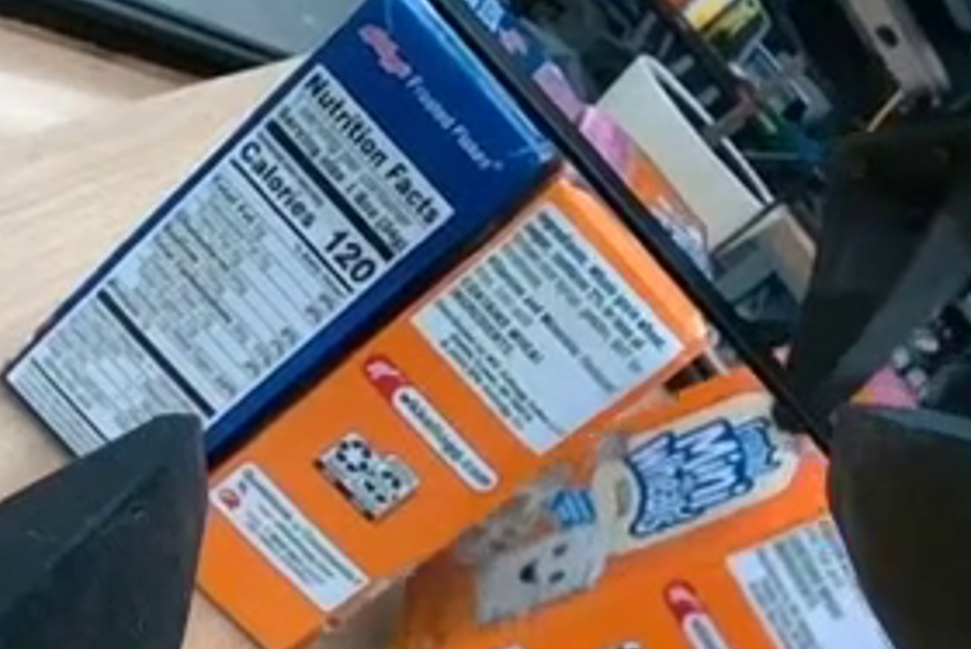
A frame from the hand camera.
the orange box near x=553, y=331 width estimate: 4.0 centimetres
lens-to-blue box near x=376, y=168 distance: 19.0 centimetres
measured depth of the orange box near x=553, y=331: 19.4 centimetres
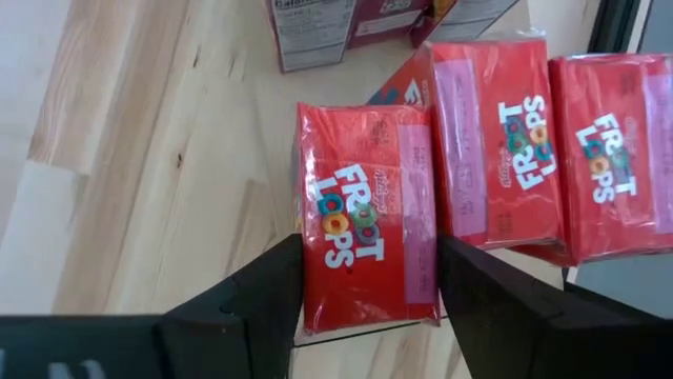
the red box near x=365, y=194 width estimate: 3.9 centimetres
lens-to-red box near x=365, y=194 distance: 9.8 centimetres
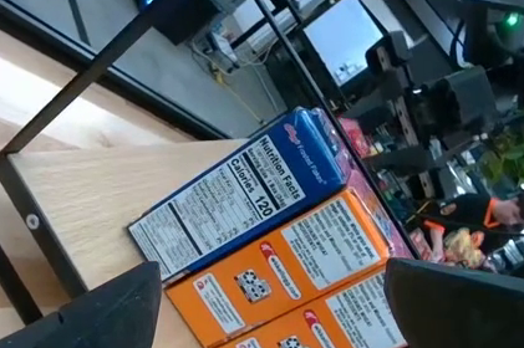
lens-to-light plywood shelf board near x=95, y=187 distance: 23.1 centimetres
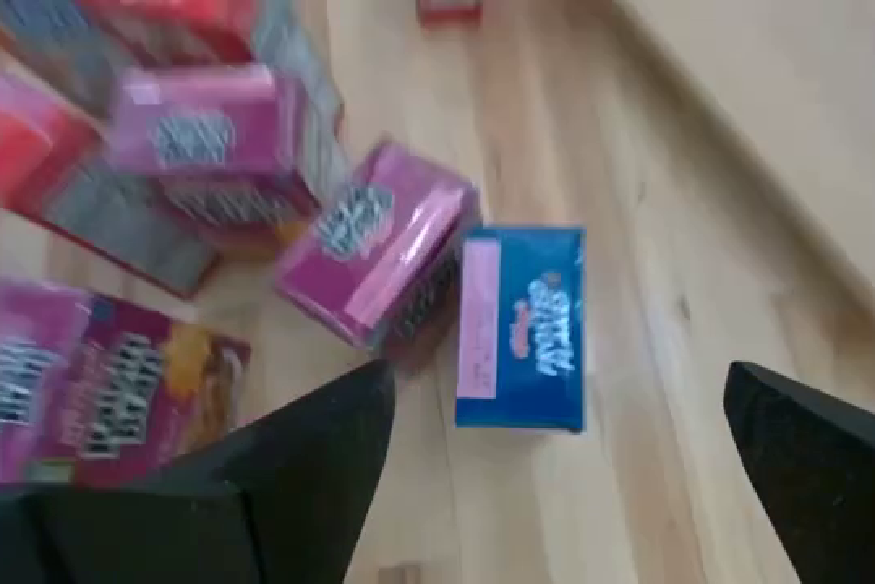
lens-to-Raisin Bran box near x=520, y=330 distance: 18.1 centimetres
